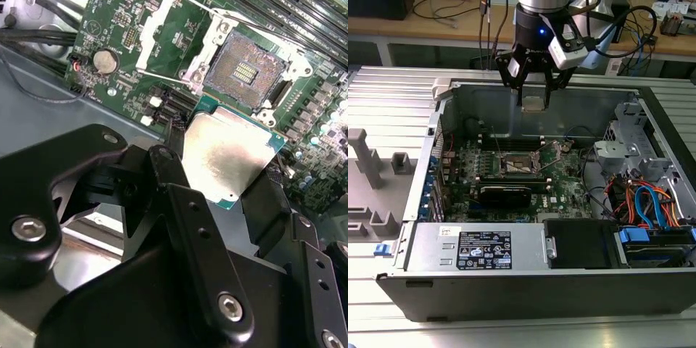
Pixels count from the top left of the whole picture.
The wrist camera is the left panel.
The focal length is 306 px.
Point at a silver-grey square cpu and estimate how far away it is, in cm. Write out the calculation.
Location: (226, 157)
Edges: (185, 132), (257, 175)
Apparent size = sqrt((257 - 185)**2 + (175 - 132)**2) = 84 px
Physical size ~ 4.2 cm
Depth = focal length * physical size / apparent size = 306 * 4.2 / 84 = 15.3 cm
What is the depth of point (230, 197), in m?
0.161
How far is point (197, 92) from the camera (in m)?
0.280
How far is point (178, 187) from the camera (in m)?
0.093
